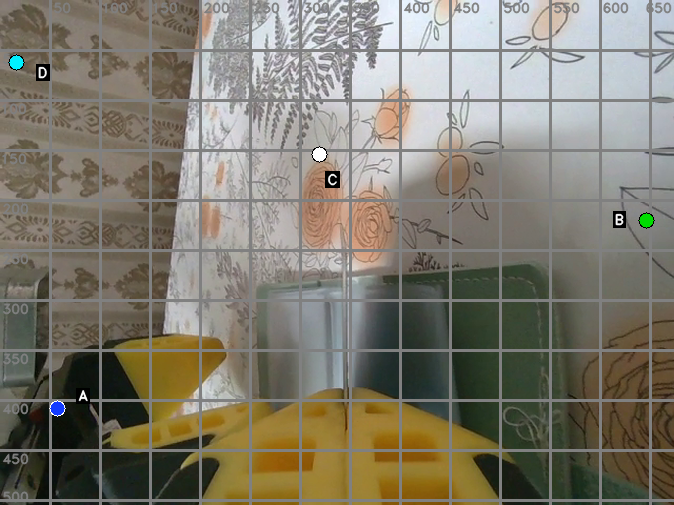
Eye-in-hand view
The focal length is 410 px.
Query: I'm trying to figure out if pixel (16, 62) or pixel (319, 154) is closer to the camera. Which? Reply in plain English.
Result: The nearer one is pixel (319, 154).
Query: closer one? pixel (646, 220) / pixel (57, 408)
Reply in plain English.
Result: Pretty sure it's pixel (646, 220).
